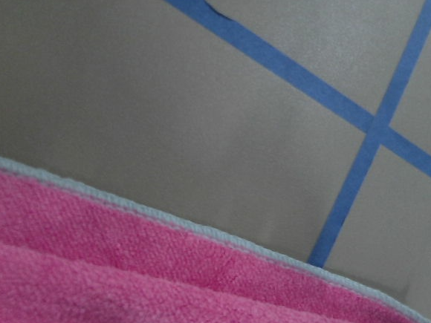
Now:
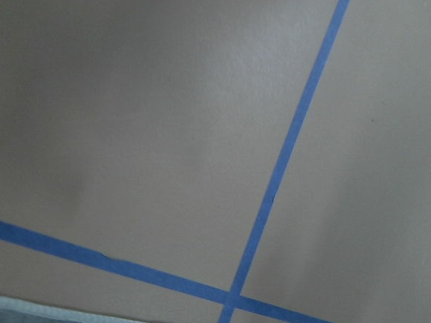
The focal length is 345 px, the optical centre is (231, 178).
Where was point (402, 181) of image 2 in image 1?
out of view
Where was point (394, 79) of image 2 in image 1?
out of view
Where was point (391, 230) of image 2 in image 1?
out of view
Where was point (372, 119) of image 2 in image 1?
out of view
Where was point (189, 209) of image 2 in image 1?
out of view
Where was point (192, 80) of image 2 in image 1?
out of view
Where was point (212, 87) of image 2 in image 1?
out of view
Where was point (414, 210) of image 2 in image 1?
out of view
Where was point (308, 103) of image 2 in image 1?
out of view
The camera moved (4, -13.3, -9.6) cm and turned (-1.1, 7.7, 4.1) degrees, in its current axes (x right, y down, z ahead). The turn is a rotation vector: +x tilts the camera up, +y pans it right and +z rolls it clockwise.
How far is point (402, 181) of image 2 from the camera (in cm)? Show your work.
Same point in image 1: out of view, so can't triangulate
Depth: about 35.4 cm
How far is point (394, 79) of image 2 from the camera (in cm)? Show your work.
Same point in image 1: out of view, so can't triangulate
Depth: about 33.8 cm
